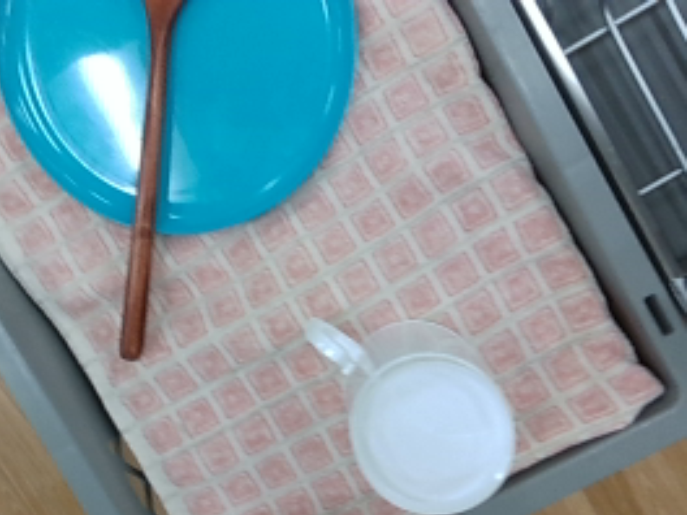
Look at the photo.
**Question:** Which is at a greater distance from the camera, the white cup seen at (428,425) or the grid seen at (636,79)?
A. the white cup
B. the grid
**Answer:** B

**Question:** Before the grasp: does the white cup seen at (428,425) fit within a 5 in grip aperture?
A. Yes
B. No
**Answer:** A

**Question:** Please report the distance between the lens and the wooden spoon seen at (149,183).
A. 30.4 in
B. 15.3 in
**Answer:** B

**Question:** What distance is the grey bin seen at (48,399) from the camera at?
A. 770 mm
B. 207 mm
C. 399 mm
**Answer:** C

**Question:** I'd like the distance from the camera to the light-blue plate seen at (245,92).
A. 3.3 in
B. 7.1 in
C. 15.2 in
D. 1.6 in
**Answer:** C

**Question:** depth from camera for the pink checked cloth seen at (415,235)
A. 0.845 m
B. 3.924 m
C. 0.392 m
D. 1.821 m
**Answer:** C

